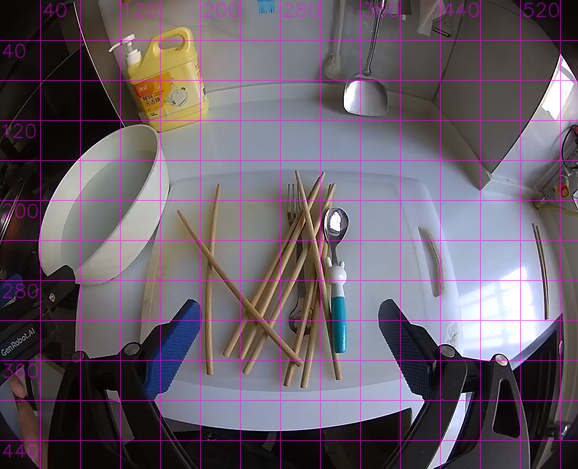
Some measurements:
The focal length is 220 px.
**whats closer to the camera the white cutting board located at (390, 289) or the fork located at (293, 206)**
the white cutting board

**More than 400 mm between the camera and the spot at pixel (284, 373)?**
no

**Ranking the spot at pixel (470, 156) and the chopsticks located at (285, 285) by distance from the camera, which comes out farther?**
the spot at pixel (470, 156)

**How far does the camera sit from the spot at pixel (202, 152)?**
338 mm

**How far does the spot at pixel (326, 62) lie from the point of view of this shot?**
340 mm

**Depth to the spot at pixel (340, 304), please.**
203 mm

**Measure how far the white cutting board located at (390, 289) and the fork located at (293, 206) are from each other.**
149 mm

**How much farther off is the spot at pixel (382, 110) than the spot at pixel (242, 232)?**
108 mm

